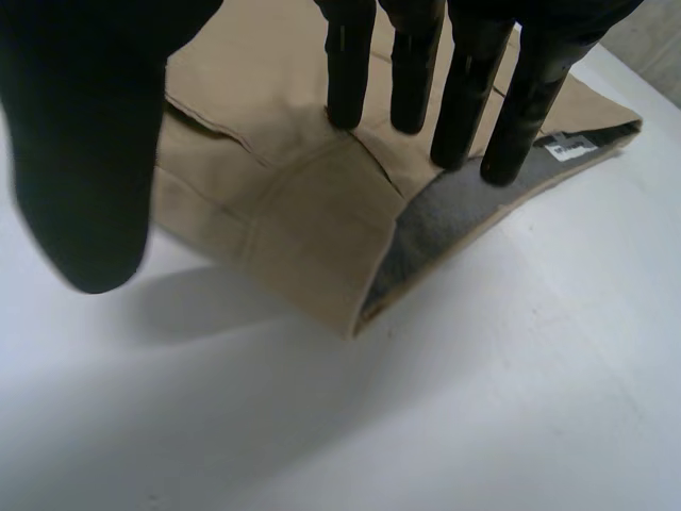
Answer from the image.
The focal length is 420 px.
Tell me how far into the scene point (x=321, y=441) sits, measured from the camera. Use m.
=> around 0.138 meters
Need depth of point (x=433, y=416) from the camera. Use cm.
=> around 15.3 centimeters
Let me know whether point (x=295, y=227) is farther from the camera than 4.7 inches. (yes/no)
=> yes
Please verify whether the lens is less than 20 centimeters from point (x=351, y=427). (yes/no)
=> yes
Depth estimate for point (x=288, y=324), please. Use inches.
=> around 6.1 inches
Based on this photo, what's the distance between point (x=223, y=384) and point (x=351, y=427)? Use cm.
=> around 4.6 centimeters
